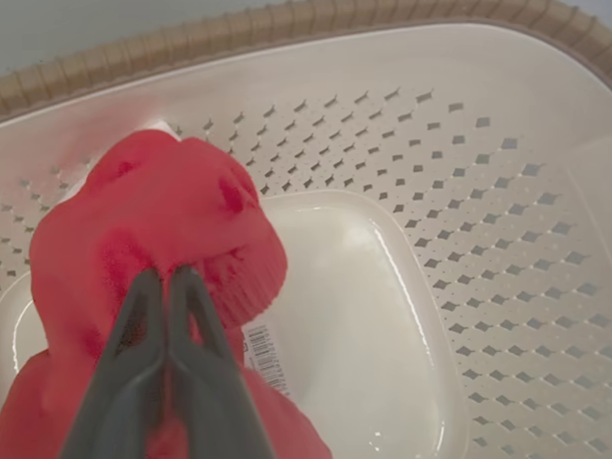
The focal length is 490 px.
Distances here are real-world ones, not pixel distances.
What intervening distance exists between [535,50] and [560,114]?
0.030 m

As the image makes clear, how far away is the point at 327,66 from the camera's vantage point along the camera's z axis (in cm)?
19.2

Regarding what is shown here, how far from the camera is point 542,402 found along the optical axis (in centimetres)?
26.8

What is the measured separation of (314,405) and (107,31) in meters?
0.228

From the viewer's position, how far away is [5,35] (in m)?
0.206

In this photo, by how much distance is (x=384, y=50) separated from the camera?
19.2 centimetres

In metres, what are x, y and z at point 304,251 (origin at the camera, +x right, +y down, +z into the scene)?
(-0.002, 0.013, 0.304)

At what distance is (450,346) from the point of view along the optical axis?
31.3 centimetres

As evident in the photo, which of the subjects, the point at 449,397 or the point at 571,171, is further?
the point at 449,397

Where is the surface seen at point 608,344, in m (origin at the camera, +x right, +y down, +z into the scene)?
(0.122, 0.048, 0.236)

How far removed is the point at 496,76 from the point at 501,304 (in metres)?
0.121

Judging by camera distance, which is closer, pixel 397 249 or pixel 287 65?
pixel 287 65

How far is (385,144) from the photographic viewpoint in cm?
25.8

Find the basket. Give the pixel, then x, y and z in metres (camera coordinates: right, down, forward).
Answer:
[443,157], at (0.063, -0.034, 0.264)

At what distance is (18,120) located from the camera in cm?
15.1

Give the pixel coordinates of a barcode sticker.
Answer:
(265, 358)

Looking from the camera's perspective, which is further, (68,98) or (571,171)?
(571,171)

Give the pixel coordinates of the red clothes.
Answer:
(152, 226)

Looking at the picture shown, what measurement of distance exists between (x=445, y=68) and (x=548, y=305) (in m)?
0.122

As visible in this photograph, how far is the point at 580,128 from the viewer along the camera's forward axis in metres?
0.217
